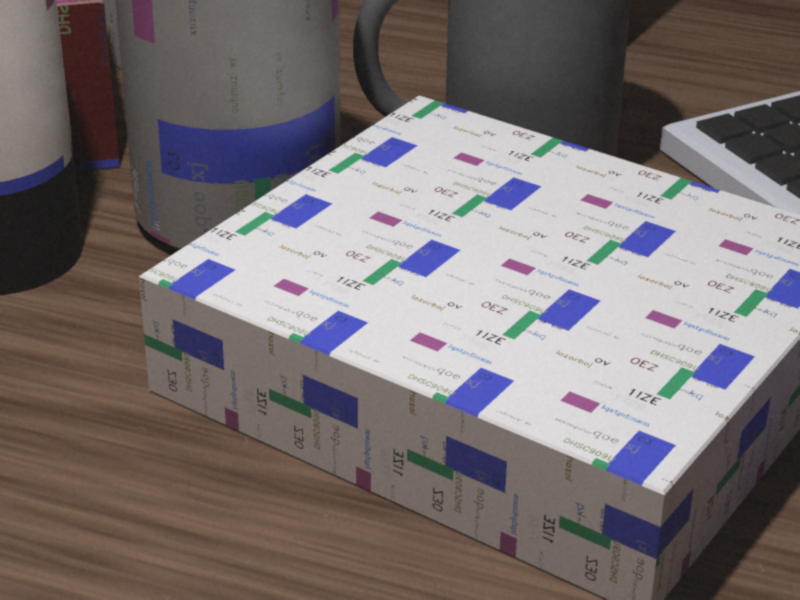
The camera is separated from the point at (217,449) by 51.6 centimetres.
Between the point at (680,527) and the point at (357,402), the distance is 10.0 centimetres.
Checking the point at (734,186) against the point at (357,402), the farther from the camera turns out to be the point at (734,186).
In the real scene, the point at (479,332) and the point at (734,186) are separated by 19.2 centimetres, point to point.
As far as I can tell, the point at (327,284) is 51.3 centimetres from the camera.
The 3D distance between the point at (575,254) and the point at (217,449) comes to 12.9 centimetres.
Along the camera's viewing axis, the point at (575,254) is 52.9 centimetres out.
The estimated depth of the point at (680,527) from the camera is 45.2 centimetres.
